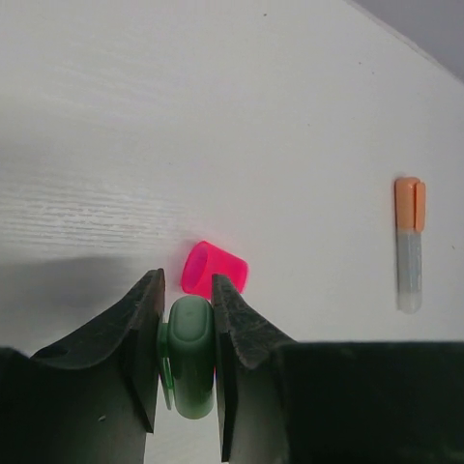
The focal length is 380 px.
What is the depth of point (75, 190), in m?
0.151
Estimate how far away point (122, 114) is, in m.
0.160
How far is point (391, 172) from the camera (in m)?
0.304
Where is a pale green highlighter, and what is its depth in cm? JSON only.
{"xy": [186, 338], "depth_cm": 11.0}
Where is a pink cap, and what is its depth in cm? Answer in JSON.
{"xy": [207, 260], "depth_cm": 18.3}
